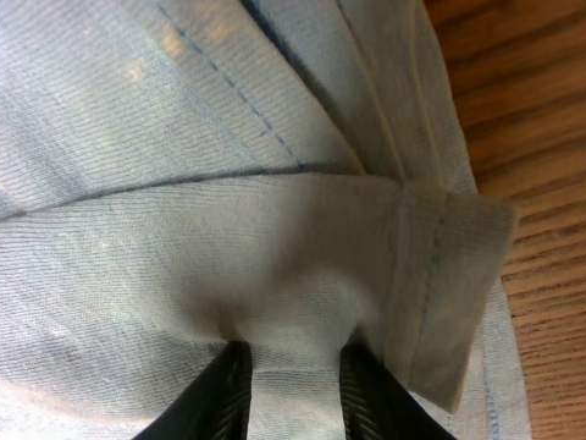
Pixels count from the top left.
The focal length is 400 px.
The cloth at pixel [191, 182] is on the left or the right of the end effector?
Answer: left
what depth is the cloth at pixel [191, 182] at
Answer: approx. 7.4 cm
